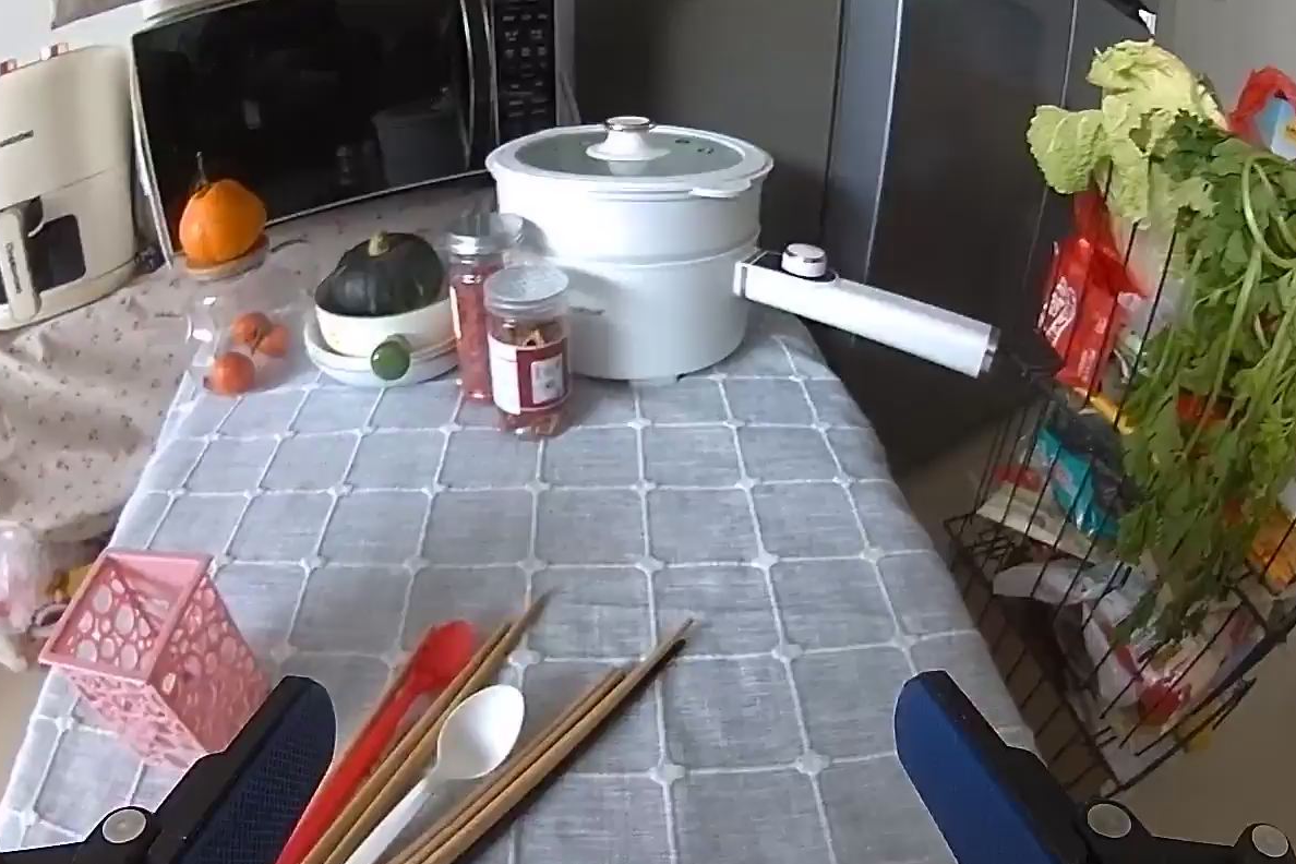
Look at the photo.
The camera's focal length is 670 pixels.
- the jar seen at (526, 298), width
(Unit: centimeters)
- approx. 5.5cm
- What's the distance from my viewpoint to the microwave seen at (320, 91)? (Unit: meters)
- approx. 0.531m
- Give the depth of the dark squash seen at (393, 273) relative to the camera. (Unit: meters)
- approx. 0.520m
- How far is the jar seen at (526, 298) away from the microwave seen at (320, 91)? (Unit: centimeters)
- approx. 36.7cm
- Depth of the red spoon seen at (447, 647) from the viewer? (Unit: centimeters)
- approx. 34.9cm
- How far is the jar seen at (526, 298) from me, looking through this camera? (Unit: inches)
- approx. 16.9in
